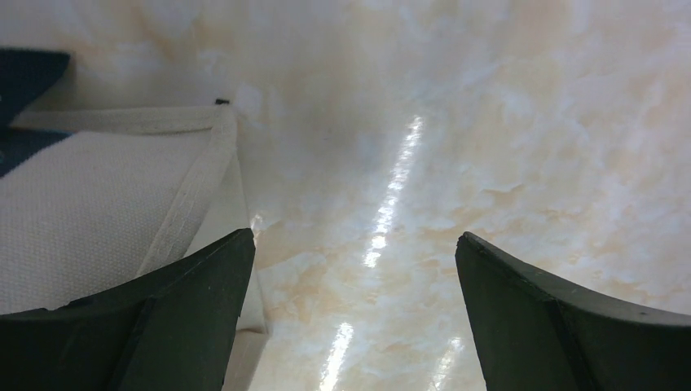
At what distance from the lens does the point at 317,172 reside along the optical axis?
0.624 feet

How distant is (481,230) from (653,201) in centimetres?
13.2

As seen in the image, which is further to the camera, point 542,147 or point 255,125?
point 542,147

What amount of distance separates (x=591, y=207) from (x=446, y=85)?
0.139 meters

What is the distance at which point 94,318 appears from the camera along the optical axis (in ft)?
0.197

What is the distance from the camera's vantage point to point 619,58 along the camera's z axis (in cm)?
19.9

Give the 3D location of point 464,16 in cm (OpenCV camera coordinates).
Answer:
(5.7, -9.0, 17.5)

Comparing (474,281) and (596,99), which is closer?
(474,281)

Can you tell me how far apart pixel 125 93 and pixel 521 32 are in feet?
0.648

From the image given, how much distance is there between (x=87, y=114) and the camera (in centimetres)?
15.6

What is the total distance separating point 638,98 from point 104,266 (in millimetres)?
282

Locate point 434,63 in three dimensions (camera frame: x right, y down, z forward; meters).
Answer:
(0.043, -0.068, 0.181)

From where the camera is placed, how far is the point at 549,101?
201mm

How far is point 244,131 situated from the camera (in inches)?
6.90

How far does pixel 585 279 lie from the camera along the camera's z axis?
26.0cm

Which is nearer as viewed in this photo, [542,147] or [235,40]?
[235,40]

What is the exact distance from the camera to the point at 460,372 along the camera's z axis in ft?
0.892

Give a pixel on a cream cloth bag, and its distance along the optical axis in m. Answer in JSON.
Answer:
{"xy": [98, 195], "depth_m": 0.115}
